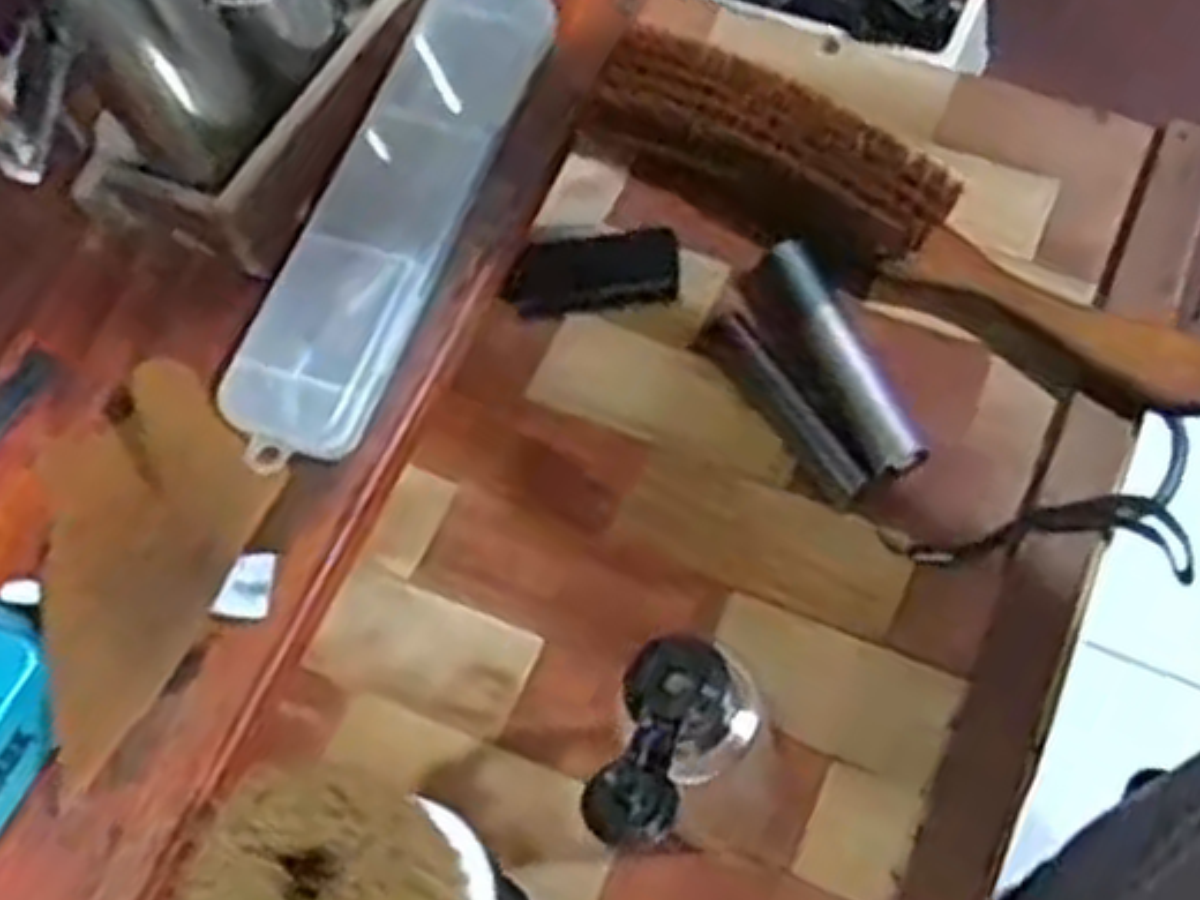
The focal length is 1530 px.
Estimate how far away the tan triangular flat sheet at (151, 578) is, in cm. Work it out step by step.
Edge pixels: (242, 444), (59, 787)
Actual size ≈ 9.9 cm
Apparent size = √((242 − 59)² + (787 − 444)²) = 389 px
Distance = focal length × actual size / apparent size = 1530 × 9.9 / 389 = 38.9 cm
